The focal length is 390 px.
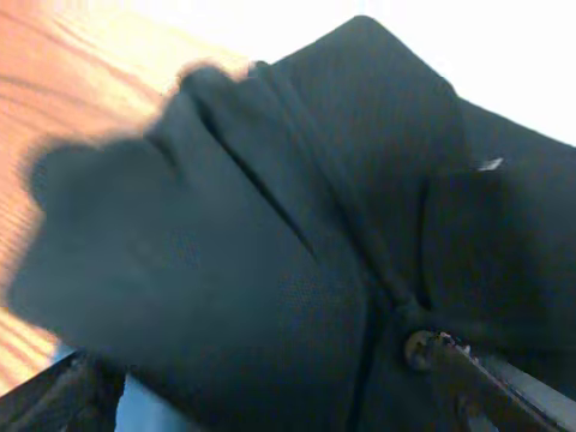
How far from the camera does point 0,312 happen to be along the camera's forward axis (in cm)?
22.6

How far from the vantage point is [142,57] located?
0.341 metres

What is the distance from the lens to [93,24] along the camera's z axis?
36.0 centimetres

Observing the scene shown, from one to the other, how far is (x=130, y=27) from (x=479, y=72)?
1.013 feet

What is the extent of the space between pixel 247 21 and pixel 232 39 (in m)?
0.029

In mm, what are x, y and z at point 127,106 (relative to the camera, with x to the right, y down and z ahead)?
(-129, -89, 311)

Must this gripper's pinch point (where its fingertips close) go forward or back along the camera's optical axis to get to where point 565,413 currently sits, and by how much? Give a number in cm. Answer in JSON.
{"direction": "back", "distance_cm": 3.7}

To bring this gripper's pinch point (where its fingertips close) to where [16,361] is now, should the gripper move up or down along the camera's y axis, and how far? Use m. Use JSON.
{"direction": "down", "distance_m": 0.048}

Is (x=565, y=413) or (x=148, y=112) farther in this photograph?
(x=148, y=112)

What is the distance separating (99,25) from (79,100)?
0.097 metres

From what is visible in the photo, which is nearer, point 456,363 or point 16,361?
point 456,363

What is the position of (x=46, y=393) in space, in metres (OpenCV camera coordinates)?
(-0.041, 0.030, 0.064)

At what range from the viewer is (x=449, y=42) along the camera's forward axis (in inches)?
12.63

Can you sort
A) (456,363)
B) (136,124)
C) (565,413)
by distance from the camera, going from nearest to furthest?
(565,413) → (456,363) → (136,124)

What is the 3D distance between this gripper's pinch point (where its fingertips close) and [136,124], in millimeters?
260

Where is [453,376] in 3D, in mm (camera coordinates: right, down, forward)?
(36, 35, 86)

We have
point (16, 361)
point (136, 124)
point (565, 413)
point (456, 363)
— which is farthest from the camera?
point (136, 124)

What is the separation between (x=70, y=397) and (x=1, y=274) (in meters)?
0.217

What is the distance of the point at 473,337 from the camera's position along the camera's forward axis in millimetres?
187

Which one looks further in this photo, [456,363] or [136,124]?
[136,124]

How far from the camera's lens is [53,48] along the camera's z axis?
34.2cm

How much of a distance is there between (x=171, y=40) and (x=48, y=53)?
107 mm

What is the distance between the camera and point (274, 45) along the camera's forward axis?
35.3cm

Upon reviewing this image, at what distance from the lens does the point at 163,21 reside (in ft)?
1.200

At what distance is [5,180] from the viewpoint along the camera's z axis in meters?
0.271

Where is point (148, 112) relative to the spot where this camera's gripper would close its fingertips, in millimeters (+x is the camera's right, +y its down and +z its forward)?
(-109, -117, 214)

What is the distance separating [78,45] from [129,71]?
0.062 m
